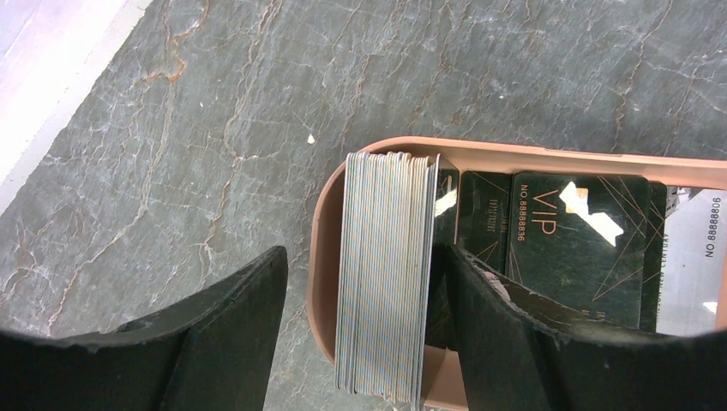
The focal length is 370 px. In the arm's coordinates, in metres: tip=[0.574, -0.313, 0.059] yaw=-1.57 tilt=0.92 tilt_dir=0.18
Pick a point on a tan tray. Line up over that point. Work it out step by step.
Tan tray: at (707, 170)
Going straight down, the gripper lands at: (364, 253)
Error right in the image ≈ 0.128 m
Error up in the image ≈ 0.031 m
Image right, in the arm's axes = (cos(yaw), sin(yaw)) = (cos(-1.57), sin(-1.57)) = (0.001, -1.000)
Image up, in the arm's axes = (-sin(yaw), cos(yaw)) = (1.000, 0.001)
Move = error right × image right + error up × image up = 0.128 × (0.001, -1.000) + 0.031 × (1.000, 0.001) = (0.031, -0.128) m
Target = tip + move = (0.574, -0.313) + (0.031, -0.128) = (0.605, -0.441) m
Length of the move = √(0.031² + (-0.128)²) = 0.132 m
Lined up already (within 0.02 m)? 0.132 ≥ 0.02, so no
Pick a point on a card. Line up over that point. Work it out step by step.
Card: at (579, 214)
Going straight down, the gripper lands at: (364, 253)
Error right in the image ≈ 0.088 m
Error up in the image ≈ 0.015 m
Image right, in the arm's axes = (cos(yaw), sin(yaw)) = (cos(-1.57), sin(-1.57)) = (0.001, -1.000)
Image up, in the arm's axes = (-sin(yaw), cos(yaw)) = (1.000, 0.001)
Move = error right × image right + error up × image up = 0.088 × (0.001, -1.000) + 0.015 × (1.000, 0.001) = (0.015, -0.088) m
Target = tip + move = (0.574, -0.313) + (0.015, -0.088) = (0.589, -0.401) m
Length of the move = √(0.015² + (-0.088)²) = 0.089 m
Lined up already (within 0.02 m)? 0.089 ≥ 0.02, so no
